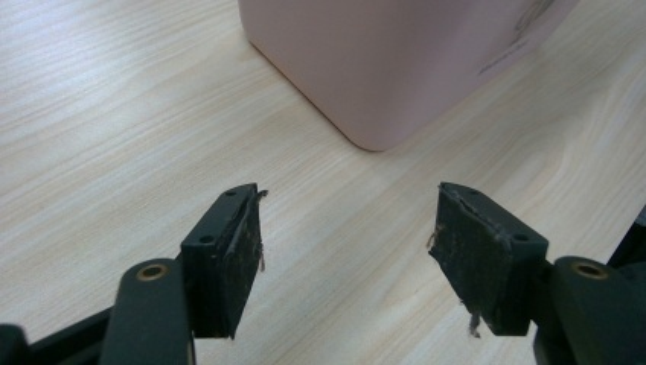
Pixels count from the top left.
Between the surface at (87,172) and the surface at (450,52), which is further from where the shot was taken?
The surface at (87,172).
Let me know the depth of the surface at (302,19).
Around 16.8 cm.
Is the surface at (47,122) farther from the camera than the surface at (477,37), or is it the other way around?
The surface at (47,122).
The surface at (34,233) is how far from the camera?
Around 16.1 cm.
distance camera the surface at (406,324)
Around 15.7 cm.
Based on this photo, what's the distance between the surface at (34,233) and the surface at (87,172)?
Around 3.8 cm.
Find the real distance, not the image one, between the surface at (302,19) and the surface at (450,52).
Around 7.6 cm.
